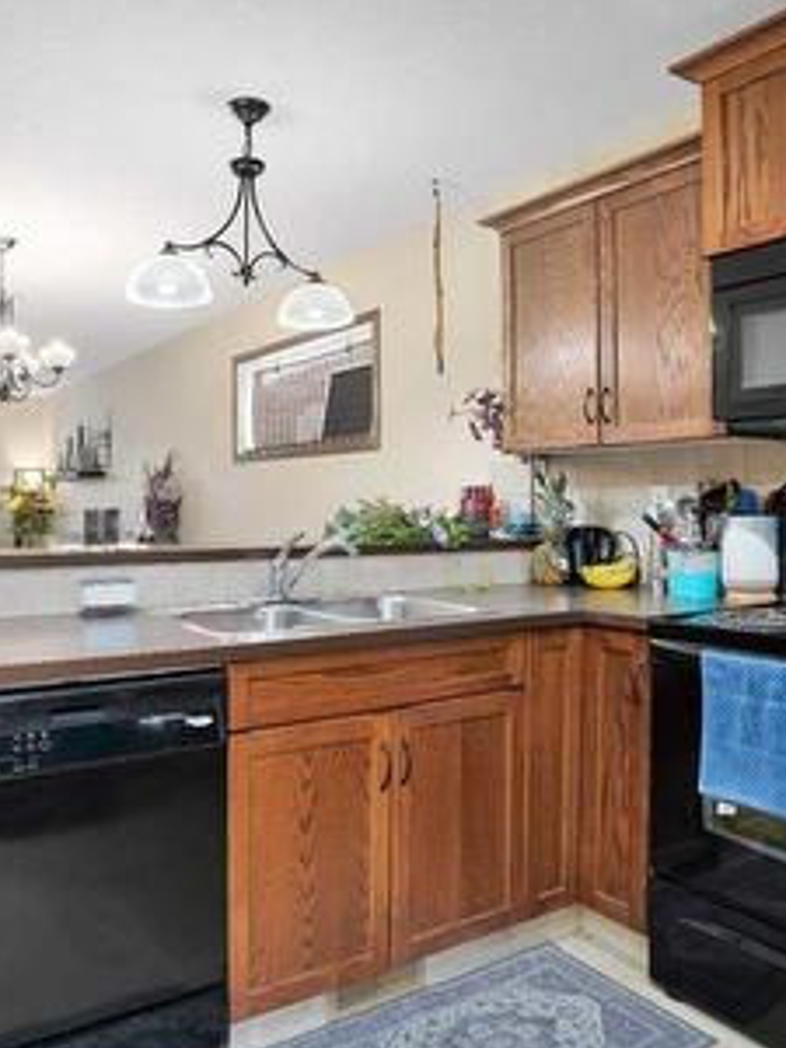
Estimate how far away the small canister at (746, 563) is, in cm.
235.5
